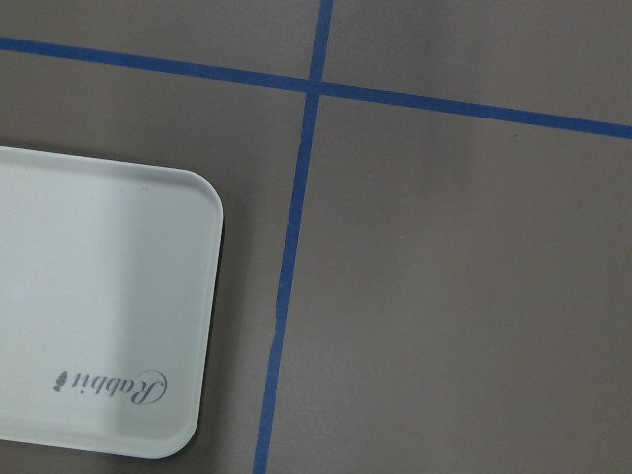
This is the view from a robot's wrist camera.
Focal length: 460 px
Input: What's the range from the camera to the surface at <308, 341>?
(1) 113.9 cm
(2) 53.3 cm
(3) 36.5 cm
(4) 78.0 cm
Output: 3
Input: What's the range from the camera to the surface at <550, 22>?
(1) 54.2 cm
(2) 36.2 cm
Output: 2
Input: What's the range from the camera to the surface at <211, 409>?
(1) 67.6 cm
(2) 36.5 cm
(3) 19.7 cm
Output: 2
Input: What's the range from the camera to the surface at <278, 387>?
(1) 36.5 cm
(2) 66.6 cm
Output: 1
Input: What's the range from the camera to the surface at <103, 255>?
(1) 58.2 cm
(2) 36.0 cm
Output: 2
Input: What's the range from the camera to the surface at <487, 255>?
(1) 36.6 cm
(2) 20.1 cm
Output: 1
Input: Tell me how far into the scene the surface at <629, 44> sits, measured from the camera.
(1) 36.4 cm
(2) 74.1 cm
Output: 1
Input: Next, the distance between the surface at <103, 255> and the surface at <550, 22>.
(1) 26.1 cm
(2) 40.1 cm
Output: 2
